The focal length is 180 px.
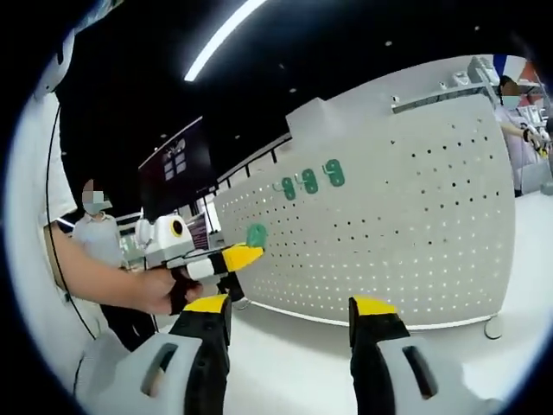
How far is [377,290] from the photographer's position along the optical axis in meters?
0.277

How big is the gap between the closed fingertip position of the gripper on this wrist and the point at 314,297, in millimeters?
288

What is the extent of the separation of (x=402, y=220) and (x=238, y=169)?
15.955ft

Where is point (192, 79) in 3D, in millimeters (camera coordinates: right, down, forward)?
(-992, -1407, 1347)

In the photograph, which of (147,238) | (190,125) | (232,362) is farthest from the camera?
(190,125)

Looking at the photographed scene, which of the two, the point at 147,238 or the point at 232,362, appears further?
the point at 232,362

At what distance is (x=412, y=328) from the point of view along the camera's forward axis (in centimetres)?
23.3

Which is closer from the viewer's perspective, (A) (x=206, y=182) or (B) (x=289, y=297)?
(B) (x=289, y=297)

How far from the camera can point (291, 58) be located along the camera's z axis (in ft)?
5.713

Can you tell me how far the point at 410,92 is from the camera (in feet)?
5.604

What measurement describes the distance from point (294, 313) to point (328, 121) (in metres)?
2.873

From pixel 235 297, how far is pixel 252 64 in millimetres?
2501

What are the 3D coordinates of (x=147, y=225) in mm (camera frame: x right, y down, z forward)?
(-203, 18, 209)

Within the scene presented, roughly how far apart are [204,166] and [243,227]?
38.6 centimetres

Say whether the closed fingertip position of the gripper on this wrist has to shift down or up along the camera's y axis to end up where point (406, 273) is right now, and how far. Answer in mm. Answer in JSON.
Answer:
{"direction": "down", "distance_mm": 43}

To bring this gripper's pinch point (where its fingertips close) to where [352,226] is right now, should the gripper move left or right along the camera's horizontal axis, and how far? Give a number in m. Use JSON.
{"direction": "right", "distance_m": 0.097}

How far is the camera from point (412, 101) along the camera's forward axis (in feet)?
4.688

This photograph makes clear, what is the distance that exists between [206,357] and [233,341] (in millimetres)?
423

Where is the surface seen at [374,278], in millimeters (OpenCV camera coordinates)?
(153, 115, 278)

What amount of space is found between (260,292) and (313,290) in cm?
20.5

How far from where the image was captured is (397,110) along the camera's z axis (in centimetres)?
161.6

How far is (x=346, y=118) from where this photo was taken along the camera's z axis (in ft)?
8.105

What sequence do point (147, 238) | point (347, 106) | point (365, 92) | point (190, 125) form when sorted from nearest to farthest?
point (147, 238)
point (190, 125)
point (365, 92)
point (347, 106)

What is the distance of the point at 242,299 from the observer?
0.598m

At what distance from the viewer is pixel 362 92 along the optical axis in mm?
2177

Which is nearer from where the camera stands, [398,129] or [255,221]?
[398,129]

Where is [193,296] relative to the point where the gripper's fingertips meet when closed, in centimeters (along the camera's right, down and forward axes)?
(-14.8, 6.7, 9.5)
